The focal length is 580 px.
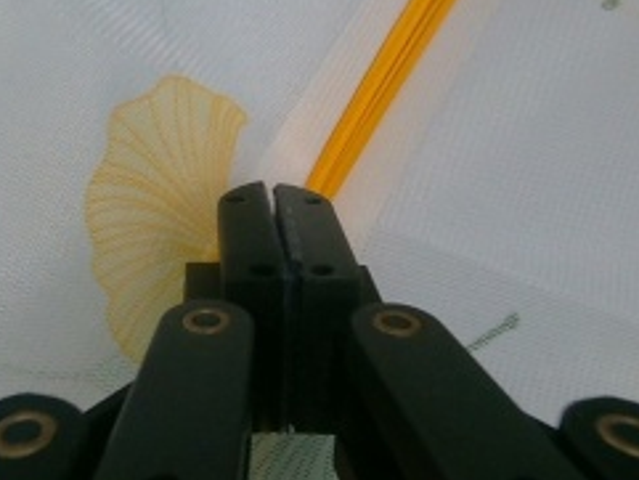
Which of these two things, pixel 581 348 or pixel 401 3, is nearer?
pixel 581 348

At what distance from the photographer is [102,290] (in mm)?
105

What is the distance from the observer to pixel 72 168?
0.112 meters

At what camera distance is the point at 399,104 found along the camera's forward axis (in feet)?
0.445

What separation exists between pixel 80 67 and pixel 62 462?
0.095 metres

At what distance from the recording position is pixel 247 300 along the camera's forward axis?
79mm

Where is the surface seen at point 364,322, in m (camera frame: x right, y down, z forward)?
(0.005, 0.010, 0.075)

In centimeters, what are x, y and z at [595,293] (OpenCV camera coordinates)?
(5.7, 1.1, 13.1)

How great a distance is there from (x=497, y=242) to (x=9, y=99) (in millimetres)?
108

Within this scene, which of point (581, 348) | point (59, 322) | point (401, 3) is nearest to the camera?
point (59, 322)

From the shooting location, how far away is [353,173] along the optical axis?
0.126 metres

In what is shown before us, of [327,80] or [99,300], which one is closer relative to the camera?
[99,300]

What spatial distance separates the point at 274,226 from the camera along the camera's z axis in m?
0.093

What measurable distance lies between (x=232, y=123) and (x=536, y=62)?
77 mm

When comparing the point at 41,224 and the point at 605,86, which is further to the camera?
the point at 605,86

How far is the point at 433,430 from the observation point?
57 millimetres

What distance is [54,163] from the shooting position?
111mm

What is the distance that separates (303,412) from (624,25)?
135 mm

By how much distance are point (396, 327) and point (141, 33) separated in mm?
91

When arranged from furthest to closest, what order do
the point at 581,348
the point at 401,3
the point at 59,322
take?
1. the point at 401,3
2. the point at 581,348
3. the point at 59,322

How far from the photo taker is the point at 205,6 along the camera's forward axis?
132 millimetres

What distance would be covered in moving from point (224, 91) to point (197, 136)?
0.042 feet

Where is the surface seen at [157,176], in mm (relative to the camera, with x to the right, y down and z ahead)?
(-33, -13, 115)
